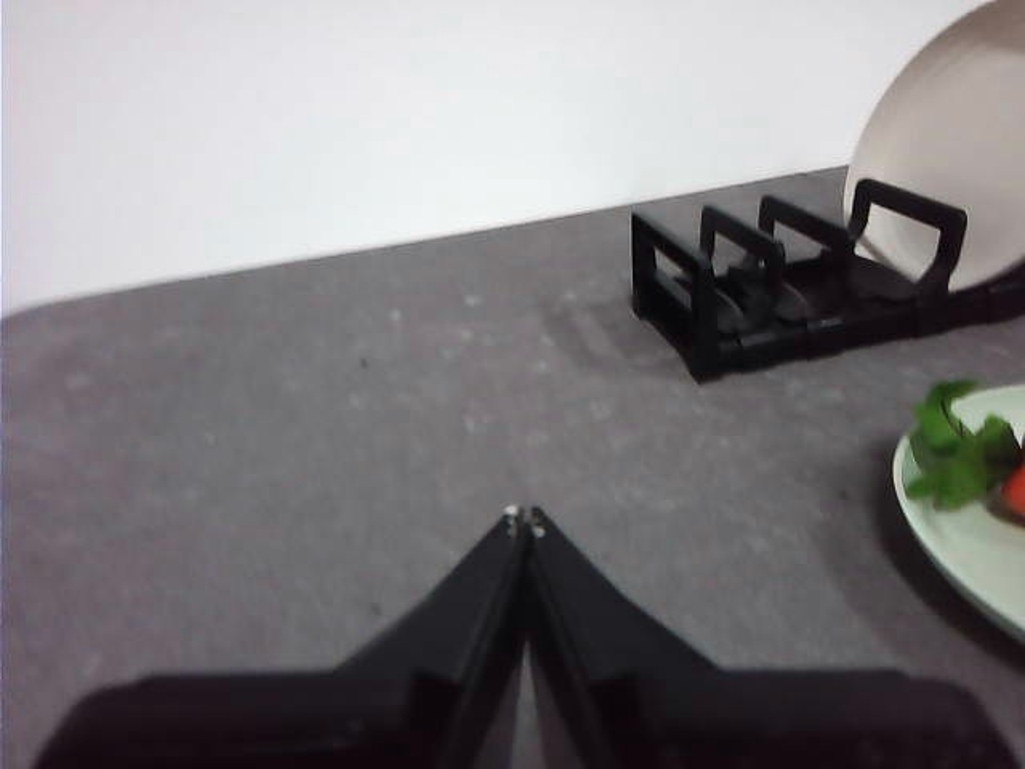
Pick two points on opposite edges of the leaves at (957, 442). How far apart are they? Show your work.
Actual size ~ 4.7 cm
Edge pixels: (906, 486), (993, 413)
Apparent size = sqrt((993 - 906)**2 + (486 - 413)**2) = 114 px
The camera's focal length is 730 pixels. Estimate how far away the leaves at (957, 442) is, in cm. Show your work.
Distance = focal length * actual size / apparent size = 730 * 4.7 / 114 = 30.1 cm
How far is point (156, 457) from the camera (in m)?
0.437
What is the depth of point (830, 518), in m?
0.333
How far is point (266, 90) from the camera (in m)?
0.684
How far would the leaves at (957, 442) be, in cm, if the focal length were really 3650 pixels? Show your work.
Distance = focal length * actual size / apparent size = 3650 * 4.7 / 114 = 150.5 cm
